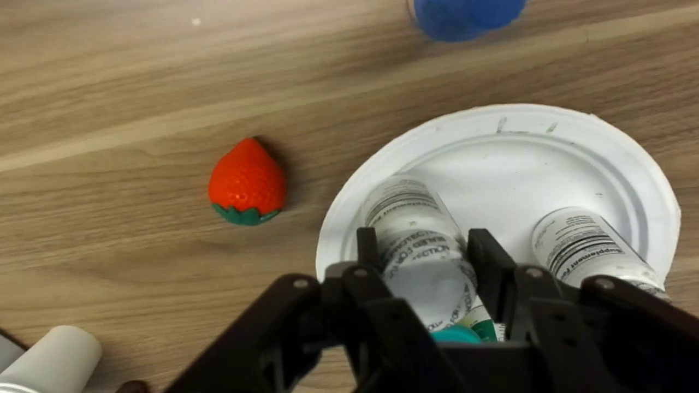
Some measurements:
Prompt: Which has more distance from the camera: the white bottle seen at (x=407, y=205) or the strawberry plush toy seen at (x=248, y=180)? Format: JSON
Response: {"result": "strawberry plush toy"}

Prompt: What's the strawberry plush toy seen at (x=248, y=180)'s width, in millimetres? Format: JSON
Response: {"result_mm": 43}

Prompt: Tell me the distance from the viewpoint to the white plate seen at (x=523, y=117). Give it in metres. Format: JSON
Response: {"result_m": 0.205}

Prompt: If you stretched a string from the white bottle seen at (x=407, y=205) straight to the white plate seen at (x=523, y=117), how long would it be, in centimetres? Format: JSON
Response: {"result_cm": 8.0}

